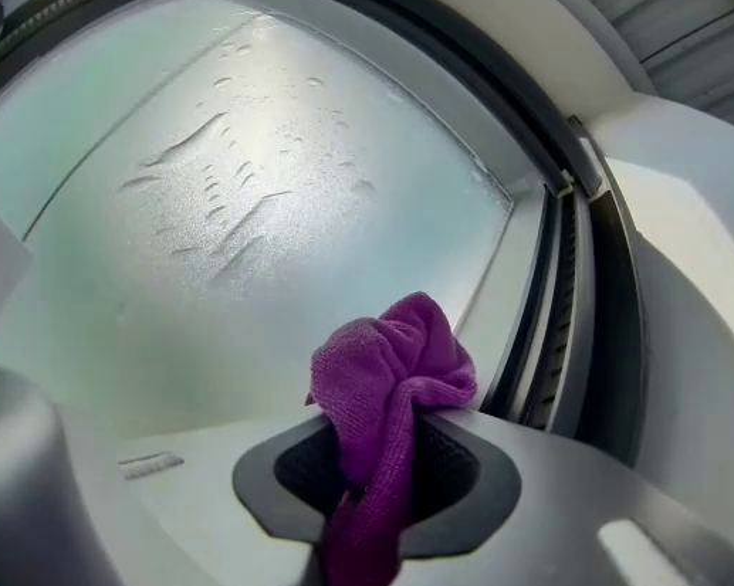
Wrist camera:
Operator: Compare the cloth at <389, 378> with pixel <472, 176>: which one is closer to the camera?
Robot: the cloth at <389, 378>
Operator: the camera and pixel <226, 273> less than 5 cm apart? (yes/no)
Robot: no
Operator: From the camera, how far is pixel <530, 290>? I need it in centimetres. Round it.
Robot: 13 cm
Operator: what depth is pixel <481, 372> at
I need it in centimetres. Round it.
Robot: 12 cm
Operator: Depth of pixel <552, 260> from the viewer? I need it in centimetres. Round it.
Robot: 13 cm
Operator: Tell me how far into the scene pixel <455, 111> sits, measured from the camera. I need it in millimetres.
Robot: 198 mm
